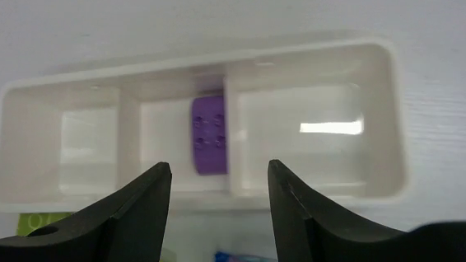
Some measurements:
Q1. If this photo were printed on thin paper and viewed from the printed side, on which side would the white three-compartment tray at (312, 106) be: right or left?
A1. Right

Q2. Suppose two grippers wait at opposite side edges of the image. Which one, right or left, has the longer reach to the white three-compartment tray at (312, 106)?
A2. Left

